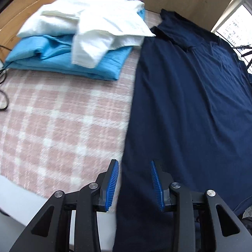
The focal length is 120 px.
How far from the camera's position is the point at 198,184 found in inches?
5.72

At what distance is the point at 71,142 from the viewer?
0.144 metres

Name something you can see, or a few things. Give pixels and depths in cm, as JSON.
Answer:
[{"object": "pink plaid bedcover", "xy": [59, 126], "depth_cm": 14.7}]

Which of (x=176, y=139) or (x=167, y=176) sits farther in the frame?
(x=176, y=139)

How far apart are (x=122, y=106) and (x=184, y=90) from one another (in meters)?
0.118

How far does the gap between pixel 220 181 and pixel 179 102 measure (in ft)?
0.553

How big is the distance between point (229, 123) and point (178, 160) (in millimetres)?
171

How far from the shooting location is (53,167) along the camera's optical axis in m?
0.132

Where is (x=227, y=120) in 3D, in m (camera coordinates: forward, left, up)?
(0.191, -0.220, 0.014)

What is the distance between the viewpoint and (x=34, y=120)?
14.4cm

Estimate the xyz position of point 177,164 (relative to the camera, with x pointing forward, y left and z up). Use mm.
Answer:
(151, -72, -54)

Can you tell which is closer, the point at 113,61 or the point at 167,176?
the point at 167,176

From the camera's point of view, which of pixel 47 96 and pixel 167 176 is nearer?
pixel 167 176

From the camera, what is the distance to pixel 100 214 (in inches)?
4.78

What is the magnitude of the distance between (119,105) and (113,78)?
4.2cm

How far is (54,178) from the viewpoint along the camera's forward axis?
0.128 m

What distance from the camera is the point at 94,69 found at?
15.6cm

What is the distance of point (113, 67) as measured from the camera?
0.530 ft
